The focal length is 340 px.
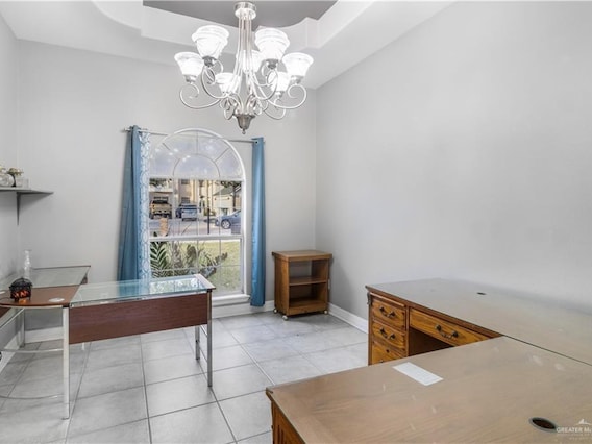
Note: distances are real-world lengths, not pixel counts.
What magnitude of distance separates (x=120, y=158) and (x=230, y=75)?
76.2 inches

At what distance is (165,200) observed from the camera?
4017mm

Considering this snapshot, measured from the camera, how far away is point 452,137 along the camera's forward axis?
281cm

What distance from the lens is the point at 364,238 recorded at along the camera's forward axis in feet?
12.7

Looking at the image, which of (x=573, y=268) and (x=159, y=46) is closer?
(x=573, y=268)

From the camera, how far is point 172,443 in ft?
6.48

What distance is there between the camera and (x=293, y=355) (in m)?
3.19

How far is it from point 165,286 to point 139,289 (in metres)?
0.19

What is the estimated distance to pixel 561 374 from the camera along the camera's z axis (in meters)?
1.26

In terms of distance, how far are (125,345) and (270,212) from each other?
228 cm

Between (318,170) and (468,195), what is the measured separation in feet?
7.71

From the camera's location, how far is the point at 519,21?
2330 millimetres

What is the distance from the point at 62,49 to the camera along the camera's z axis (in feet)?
11.2

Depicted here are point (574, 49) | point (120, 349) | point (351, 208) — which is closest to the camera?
point (574, 49)

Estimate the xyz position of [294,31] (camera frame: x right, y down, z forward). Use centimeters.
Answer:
(-2, -194, 347)

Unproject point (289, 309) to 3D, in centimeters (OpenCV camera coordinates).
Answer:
(-9, 109, 425)

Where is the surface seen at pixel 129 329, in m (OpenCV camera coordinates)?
(-1.18, 0.76, 2.36)

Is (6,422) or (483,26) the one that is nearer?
(6,422)

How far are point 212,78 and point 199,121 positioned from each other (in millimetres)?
1787

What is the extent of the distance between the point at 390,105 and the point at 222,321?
3.09 m

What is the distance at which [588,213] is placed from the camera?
1993 mm

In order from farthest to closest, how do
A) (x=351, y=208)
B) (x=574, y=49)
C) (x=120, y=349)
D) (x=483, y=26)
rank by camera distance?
(x=351, y=208)
(x=120, y=349)
(x=483, y=26)
(x=574, y=49)

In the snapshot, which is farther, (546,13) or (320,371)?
(320,371)
